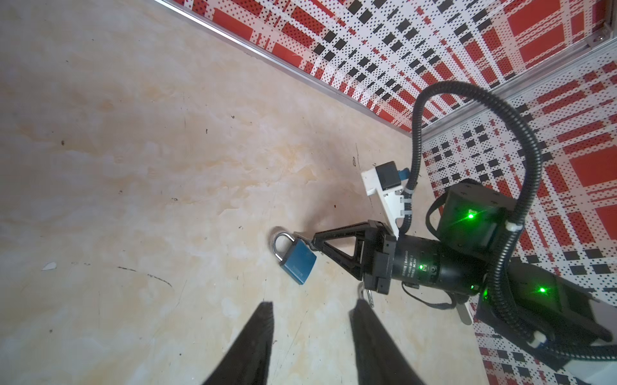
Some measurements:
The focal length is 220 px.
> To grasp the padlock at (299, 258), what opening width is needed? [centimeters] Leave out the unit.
4.5
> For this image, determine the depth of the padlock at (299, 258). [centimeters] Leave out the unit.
29.6
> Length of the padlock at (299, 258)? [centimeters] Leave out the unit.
6.8
